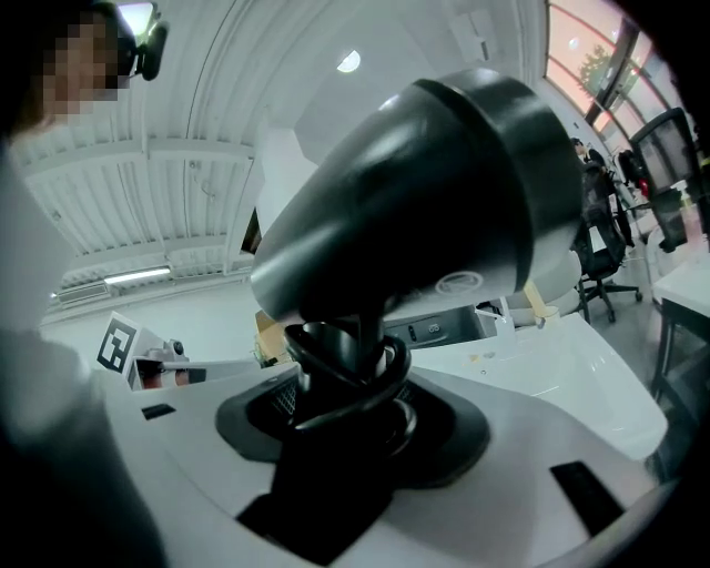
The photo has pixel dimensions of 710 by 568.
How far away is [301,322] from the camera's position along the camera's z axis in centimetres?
9.7

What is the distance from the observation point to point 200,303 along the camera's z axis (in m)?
2.989

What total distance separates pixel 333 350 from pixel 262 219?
224.2cm

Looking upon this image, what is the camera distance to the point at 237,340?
3247 millimetres

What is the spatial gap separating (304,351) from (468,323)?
2.896 feet

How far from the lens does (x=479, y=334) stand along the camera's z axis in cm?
73.7

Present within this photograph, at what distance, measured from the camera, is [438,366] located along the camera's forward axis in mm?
546

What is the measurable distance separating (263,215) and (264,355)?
169.9 cm

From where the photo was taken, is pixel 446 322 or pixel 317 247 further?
pixel 446 322

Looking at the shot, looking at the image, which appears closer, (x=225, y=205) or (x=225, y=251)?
(x=225, y=205)

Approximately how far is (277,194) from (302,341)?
1126 mm

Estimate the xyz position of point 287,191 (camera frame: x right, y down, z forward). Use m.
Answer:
(-0.395, -0.529, 0.884)

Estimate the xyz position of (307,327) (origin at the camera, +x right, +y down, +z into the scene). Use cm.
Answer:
(-2.8, 2.7, 9.5)

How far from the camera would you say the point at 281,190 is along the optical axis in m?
0.902

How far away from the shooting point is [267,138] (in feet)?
3.257

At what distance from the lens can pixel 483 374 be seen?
1.355ft
